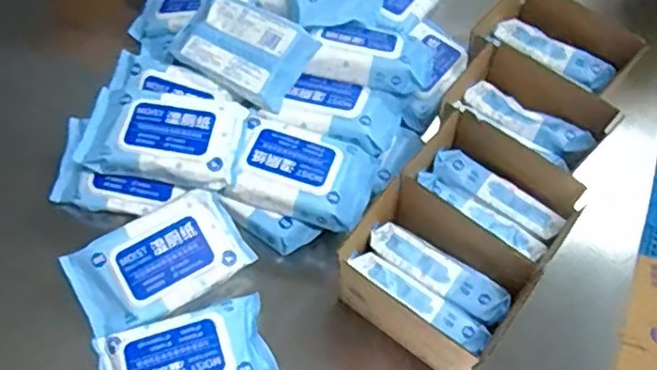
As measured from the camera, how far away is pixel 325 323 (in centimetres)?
74.7

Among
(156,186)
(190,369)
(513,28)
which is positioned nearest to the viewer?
(190,369)

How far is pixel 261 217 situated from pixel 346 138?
5.54 inches

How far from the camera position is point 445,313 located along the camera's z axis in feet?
2.074

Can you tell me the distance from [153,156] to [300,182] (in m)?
0.167

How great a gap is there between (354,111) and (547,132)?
23.2 centimetres

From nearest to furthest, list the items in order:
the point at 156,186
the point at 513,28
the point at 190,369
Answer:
1. the point at 190,369
2. the point at 156,186
3. the point at 513,28

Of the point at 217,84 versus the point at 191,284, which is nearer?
the point at 191,284

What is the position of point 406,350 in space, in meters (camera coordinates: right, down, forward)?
(0.087, 0.184, 0.717)

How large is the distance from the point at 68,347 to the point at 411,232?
15.87 inches

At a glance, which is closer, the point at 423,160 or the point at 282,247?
the point at 423,160

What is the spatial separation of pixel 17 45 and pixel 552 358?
35.65 inches

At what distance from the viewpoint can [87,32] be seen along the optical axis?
3.336ft

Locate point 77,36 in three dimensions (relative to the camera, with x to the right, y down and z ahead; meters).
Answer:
(-0.396, -0.235, 1.019)

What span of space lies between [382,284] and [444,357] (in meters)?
0.134

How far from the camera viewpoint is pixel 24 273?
2.488 ft

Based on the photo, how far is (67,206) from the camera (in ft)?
2.606

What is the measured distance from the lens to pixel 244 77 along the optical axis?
79.9cm

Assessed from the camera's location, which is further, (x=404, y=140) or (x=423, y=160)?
(x=404, y=140)

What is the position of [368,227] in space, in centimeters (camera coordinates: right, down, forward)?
(4.1, 4.4, 66.0)

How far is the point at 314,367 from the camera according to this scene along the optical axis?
0.723m

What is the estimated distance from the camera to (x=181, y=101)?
2.536 feet

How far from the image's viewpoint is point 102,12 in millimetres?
1013
